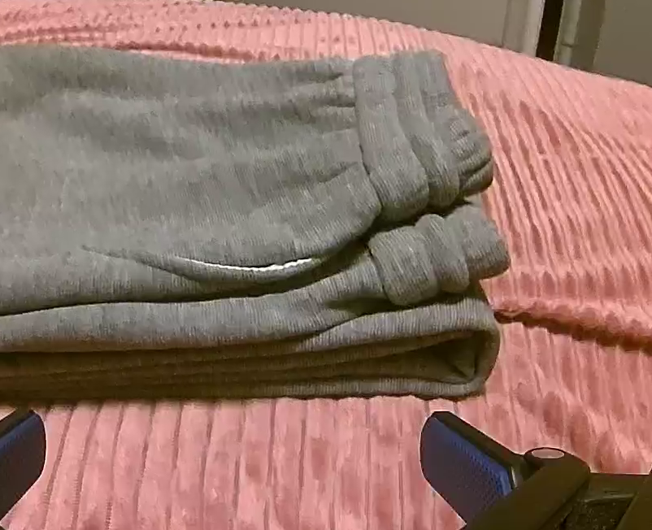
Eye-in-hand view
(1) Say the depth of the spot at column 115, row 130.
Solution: I'd estimate 322 millimeters.
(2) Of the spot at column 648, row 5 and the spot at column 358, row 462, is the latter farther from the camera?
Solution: No
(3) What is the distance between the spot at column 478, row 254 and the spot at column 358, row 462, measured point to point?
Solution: It comes to 90 millimeters.
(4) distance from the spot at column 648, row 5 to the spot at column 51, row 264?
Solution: Just about 1433 millimeters.
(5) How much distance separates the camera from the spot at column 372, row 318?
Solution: Somewhere near 228 millimeters.
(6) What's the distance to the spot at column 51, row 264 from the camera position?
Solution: I'd estimate 210 millimeters.
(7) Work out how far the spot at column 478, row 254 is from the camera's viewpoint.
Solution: Roughly 221 millimeters from the viewpoint.
